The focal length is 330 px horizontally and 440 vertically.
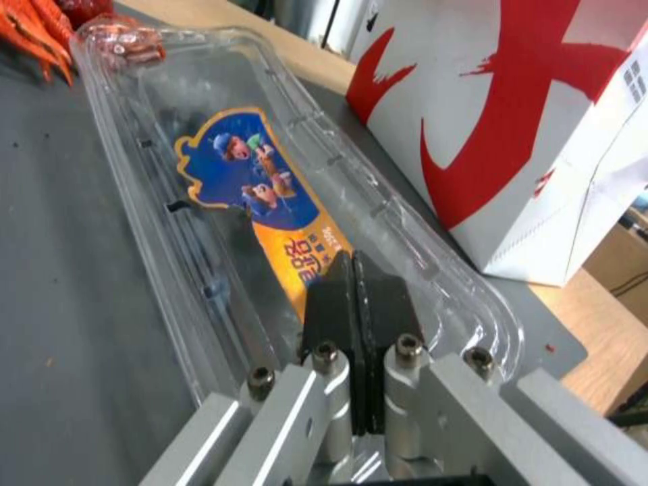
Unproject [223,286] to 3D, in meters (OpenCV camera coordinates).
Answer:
(-0.046, 0.014, 0.157)

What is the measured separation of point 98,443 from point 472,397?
10.0 centimetres

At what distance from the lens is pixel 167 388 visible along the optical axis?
0.113m

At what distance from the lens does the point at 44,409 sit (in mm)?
91

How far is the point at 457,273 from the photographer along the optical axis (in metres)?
0.281

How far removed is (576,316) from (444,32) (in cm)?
26.1

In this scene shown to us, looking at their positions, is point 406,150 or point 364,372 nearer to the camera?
point 364,372

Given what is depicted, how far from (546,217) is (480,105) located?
97 mm

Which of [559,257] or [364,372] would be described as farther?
[559,257]

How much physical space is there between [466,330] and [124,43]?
0.940ft

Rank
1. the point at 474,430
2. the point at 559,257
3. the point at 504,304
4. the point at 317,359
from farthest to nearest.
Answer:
the point at 559,257 > the point at 504,304 > the point at 317,359 > the point at 474,430

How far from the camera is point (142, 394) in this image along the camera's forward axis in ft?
0.348

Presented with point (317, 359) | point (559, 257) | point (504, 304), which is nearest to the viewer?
point (317, 359)

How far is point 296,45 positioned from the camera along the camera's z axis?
0.525m

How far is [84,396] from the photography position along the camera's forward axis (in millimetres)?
97

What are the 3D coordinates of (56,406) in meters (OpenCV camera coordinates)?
(-0.074, 0.034, 0.093)

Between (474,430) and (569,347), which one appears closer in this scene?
(474,430)

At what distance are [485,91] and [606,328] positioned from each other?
0.252 m

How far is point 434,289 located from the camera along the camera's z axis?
24.7 centimetres

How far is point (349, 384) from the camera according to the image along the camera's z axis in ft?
0.335

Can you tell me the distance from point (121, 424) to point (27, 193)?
8.7 cm

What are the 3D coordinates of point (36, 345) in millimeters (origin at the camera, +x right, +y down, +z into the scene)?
(-86, 22, 99)

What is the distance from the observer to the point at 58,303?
0.361 ft
